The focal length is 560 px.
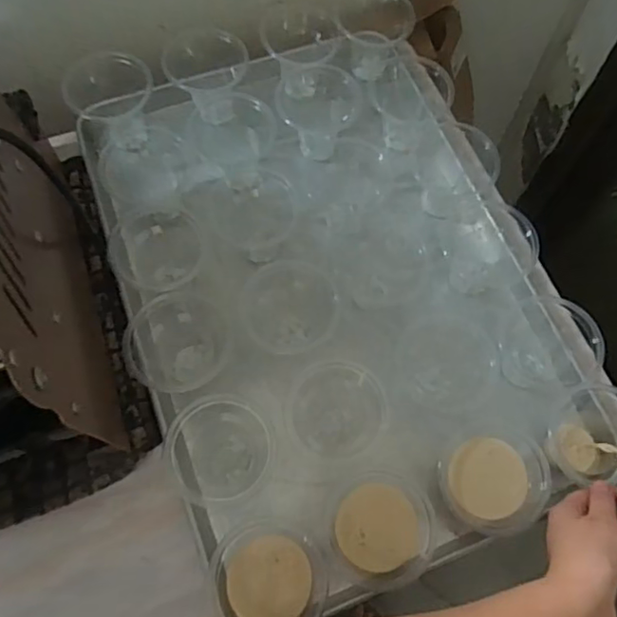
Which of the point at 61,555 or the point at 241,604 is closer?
the point at 241,604

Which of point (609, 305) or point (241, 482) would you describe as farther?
point (609, 305)

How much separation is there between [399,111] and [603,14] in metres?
0.497

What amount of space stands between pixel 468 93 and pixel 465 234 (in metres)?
0.399

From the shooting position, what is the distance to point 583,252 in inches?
45.66

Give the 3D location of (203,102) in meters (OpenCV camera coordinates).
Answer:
(-0.123, -0.242, 0.662)

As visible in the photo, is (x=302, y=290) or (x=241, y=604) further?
(x=302, y=290)

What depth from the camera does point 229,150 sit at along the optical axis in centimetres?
63.1

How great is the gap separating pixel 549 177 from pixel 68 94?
3.071 ft

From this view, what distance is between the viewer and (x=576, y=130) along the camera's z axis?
1039 mm

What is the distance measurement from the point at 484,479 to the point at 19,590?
42.0 centimetres

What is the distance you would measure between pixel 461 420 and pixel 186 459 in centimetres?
27.2

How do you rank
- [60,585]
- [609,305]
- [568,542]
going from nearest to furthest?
[568,542] < [60,585] < [609,305]

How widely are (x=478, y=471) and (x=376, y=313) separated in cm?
20.0

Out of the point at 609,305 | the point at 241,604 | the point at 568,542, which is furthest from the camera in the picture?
the point at 609,305

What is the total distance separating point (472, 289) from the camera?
0.612 metres

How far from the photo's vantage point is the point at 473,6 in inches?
40.20

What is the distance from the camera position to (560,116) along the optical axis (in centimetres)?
106.0

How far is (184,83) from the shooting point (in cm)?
61.9

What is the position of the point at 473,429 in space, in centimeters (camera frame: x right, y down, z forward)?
(16.5, 12.1, 55.1)

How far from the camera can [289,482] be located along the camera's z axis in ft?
1.756

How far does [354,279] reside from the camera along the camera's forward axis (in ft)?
2.021

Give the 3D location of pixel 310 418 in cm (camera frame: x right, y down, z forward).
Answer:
(0.3, 10.8, 54.8)
